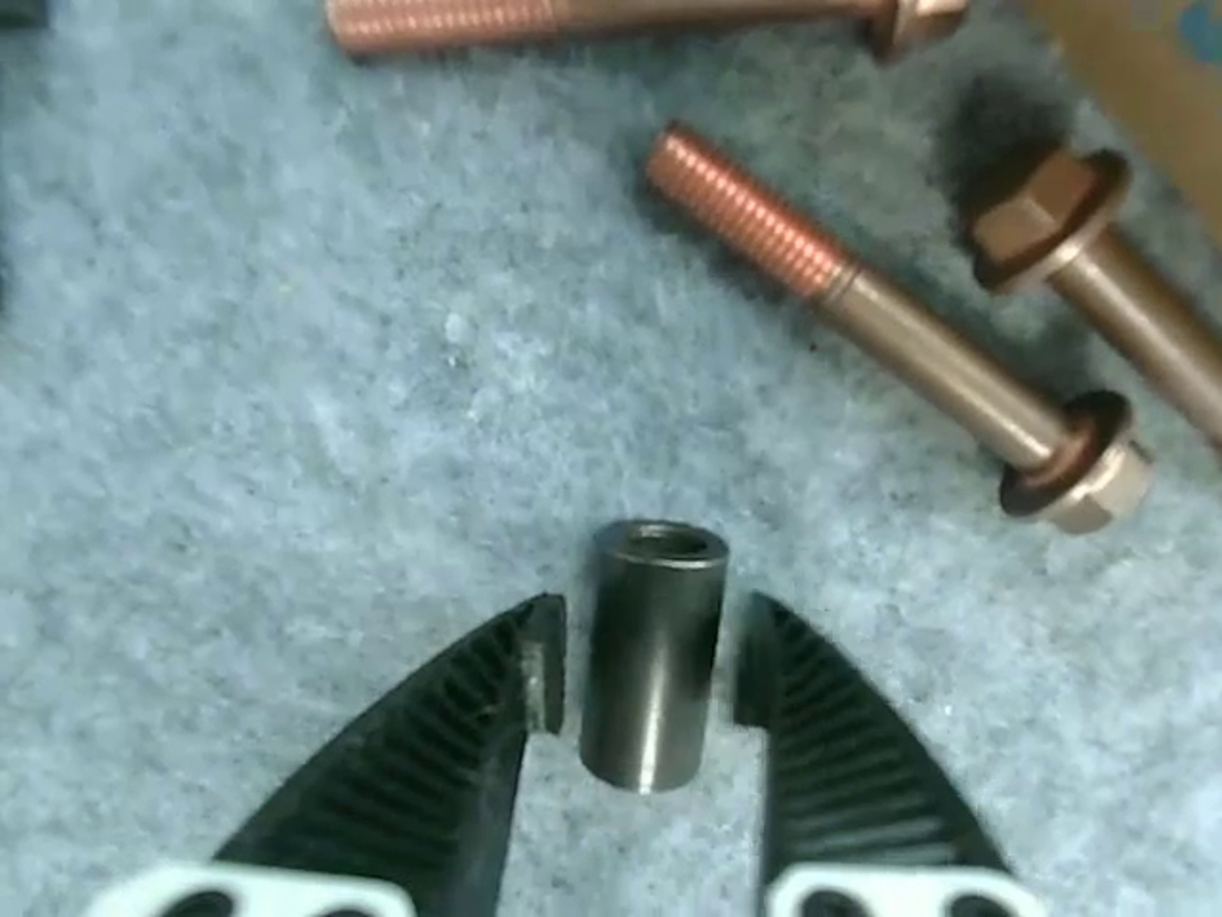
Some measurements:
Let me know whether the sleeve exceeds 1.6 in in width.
No.
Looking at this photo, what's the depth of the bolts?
4.3 in.
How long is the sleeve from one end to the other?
1.4 in.
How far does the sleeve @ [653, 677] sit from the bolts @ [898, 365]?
2.0 in.
